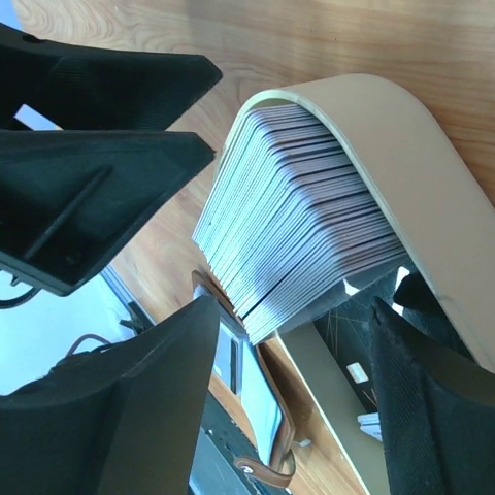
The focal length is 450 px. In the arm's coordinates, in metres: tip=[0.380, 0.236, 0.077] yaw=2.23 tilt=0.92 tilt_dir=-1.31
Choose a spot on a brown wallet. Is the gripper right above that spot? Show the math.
Brown wallet: at (276, 473)
Where the gripper would land: (289, 303)
Error right in the image ≈ -0.057 m
Error up in the image ≈ -0.200 m
Image right, in the arm's axes = (cos(yaw), sin(yaw)) = (cos(2.23), sin(2.23)) = (-0.612, 0.790)
Image up, in the arm's axes = (-sin(yaw), cos(yaw)) = (-0.790, -0.612)
Move = error right · image right + error up · image up = -0.057 · (-0.612, 0.790) + (-0.200) · (-0.790, -0.612) = (0.193, 0.077) m
Target = tip + move = (0.380, 0.236) + (0.193, 0.077) = (0.573, 0.313) m
Length of the move = √(0.193² + 0.077²) = 0.208 m
Lined up (within 0.02 m)? 0.208 ≥ 0.02, so no
